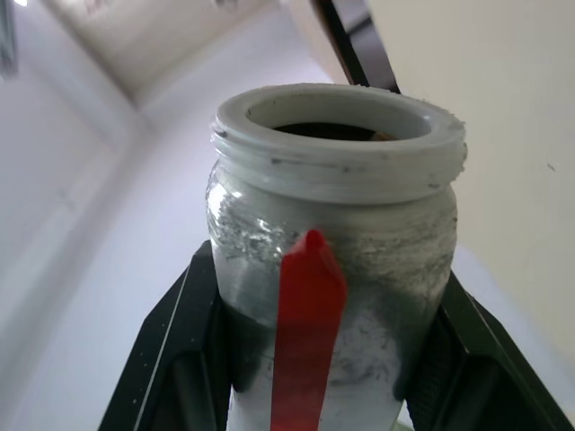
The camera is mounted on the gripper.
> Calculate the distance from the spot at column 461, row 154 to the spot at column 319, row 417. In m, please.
0.054
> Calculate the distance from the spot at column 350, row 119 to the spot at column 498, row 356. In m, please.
0.049
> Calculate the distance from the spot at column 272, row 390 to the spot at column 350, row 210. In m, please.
0.037
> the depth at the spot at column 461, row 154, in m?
0.059
